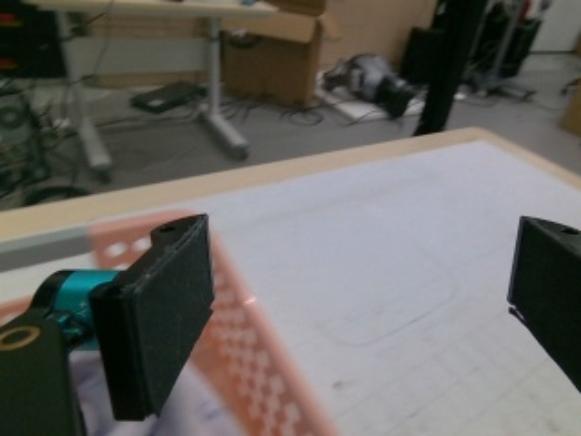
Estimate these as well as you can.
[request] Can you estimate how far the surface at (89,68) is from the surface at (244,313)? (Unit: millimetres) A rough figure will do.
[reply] Around 1820 mm.
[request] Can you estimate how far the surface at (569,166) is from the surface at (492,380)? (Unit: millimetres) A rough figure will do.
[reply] Around 2368 mm.
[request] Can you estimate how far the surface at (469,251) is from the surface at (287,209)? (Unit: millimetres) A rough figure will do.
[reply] Around 195 mm.
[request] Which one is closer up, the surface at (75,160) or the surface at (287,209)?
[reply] The surface at (287,209).
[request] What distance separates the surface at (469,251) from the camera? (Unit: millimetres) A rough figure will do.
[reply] Around 394 mm.
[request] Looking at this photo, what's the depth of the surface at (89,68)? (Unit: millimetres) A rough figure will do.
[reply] Around 1725 mm.
